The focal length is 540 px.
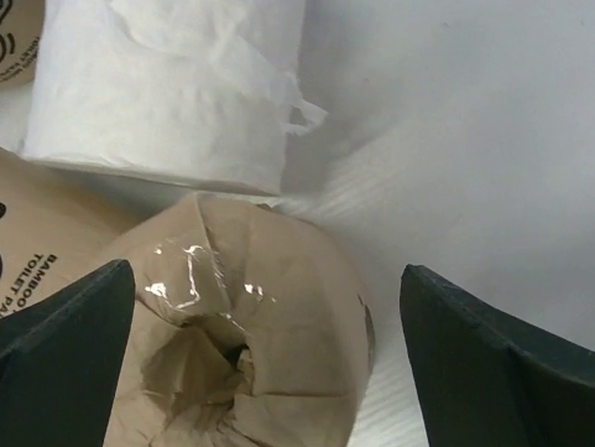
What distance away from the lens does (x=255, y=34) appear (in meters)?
0.196

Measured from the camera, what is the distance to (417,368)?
0.134 metres

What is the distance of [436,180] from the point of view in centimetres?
26.4

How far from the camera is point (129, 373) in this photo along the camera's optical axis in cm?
17.3

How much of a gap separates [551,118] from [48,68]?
220mm

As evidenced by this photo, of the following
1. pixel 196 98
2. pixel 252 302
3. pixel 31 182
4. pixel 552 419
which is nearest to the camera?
pixel 552 419

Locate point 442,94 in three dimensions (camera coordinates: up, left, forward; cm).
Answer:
(6.3, -7.1, 26.4)

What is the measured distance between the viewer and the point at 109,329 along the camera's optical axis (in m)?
0.124

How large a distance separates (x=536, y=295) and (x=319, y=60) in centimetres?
15.6

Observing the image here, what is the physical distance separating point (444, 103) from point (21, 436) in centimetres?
23.4

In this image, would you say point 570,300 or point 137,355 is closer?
point 137,355

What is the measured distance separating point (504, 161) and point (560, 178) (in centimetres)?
2.6

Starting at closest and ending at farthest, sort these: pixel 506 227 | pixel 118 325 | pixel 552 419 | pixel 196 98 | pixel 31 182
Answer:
pixel 552 419
pixel 118 325
pixel 196 98
pixel 31 182
pixel 506 227

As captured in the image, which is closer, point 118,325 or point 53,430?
point 53,430

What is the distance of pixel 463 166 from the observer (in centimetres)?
26.1

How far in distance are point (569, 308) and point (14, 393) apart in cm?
23.8

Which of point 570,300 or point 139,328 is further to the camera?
point 570,300

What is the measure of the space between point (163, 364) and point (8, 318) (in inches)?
3.43

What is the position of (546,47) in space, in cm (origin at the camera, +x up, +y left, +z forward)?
(8.3, -11.7, 25.3)

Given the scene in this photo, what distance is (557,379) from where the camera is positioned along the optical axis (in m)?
0.071

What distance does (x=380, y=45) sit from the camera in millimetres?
271

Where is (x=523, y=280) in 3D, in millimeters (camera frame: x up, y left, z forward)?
(-26, -105, 254)

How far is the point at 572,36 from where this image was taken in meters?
0.251
